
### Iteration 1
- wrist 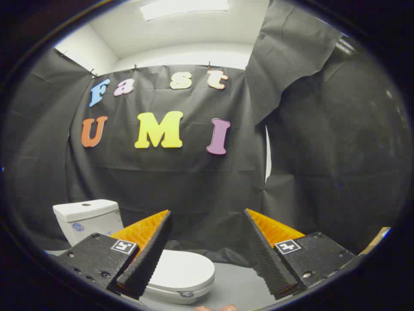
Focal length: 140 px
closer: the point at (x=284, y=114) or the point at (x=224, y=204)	point at (x=284, y=114)
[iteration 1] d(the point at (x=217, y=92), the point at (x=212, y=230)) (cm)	138.9

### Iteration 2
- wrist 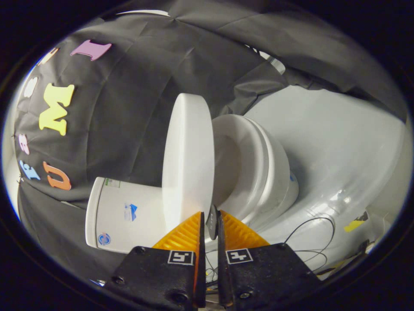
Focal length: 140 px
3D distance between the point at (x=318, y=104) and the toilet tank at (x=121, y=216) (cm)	100.5
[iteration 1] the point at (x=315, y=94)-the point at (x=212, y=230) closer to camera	point at (x=315, y=94)
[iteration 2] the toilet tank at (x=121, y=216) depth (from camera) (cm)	38.9

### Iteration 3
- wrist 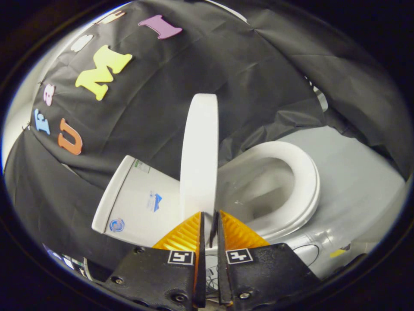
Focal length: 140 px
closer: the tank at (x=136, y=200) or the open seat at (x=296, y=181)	open seat
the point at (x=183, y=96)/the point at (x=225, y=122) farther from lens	point at (x=225, y=122)
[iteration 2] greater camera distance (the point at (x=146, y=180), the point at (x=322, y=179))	point at (x=146, y=180)
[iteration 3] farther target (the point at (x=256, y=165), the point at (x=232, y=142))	point at (x=232, y=142)
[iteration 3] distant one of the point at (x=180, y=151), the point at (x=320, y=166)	point at (x=180, y=151)
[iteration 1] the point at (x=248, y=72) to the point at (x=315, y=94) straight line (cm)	84.7
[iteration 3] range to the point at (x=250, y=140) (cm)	109.7
